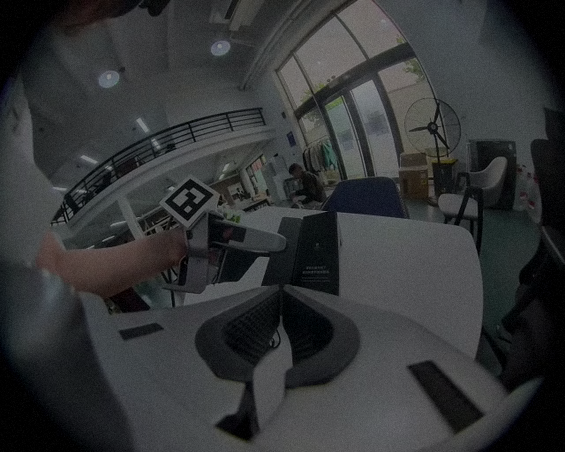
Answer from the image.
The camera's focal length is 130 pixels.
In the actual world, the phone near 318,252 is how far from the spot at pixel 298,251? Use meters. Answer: 0.034 metres.
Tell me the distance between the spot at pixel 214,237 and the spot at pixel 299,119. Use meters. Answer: 4.639 metres.
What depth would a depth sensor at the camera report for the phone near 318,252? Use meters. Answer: 0.201 metres.
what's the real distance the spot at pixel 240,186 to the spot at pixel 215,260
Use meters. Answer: 6.439 metres.
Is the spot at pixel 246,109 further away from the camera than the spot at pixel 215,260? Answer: Yes.
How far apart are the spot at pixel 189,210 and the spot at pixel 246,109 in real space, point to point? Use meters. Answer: 5.552 metres.
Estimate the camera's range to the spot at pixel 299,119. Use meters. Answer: 3.511 metres.
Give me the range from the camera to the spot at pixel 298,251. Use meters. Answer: 0.221 metres.
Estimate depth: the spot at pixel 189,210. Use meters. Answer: 0.153 metres.
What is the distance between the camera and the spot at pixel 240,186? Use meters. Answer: 6.102 metres.
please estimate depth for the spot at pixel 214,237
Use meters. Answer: 0.177 metres.
